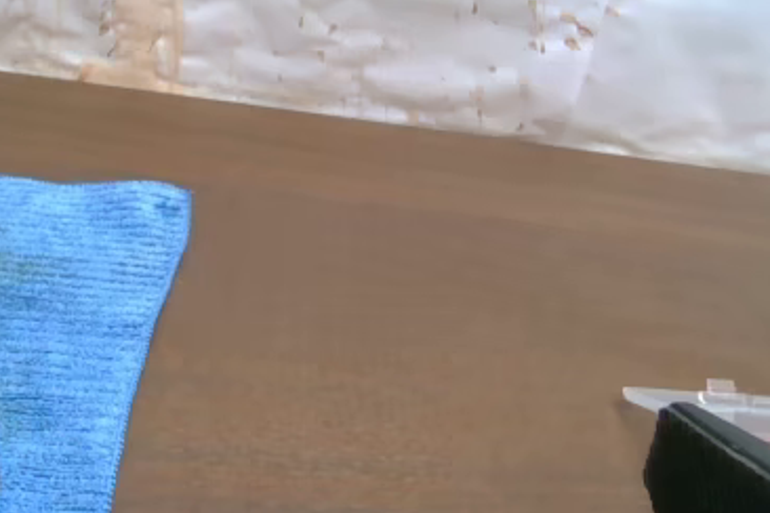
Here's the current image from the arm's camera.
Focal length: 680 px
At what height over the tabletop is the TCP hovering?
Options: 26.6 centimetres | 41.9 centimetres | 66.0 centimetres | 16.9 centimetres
16.9 centimetres
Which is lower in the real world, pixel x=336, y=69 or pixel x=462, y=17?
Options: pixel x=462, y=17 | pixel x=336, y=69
pixel x=336, y=69
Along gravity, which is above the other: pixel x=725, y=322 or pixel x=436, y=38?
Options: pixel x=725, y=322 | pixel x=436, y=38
pixel x=436, y=38
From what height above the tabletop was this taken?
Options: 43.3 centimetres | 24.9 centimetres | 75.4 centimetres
24.9 centimetres
